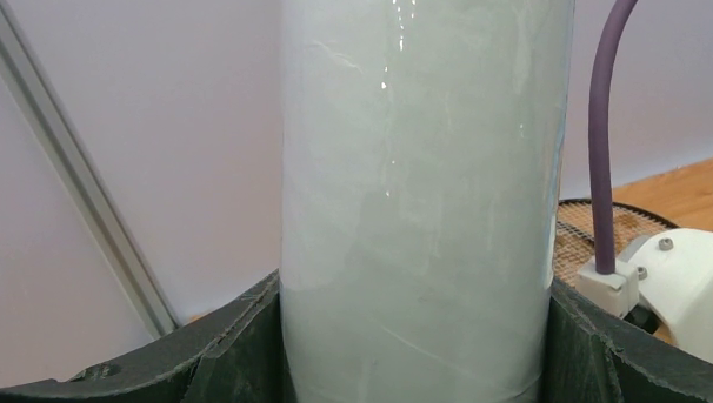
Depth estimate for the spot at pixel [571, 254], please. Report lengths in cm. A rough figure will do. approximately 57 cm
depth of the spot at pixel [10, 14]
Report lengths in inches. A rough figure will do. approximately 24 in
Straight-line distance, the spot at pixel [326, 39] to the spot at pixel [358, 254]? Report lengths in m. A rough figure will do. approximately 0.04 m
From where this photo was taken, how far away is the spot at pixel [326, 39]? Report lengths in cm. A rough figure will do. approximately 9 cm
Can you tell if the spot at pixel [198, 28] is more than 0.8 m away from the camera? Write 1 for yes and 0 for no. 0
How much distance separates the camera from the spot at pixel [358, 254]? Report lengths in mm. approximately 91 mm
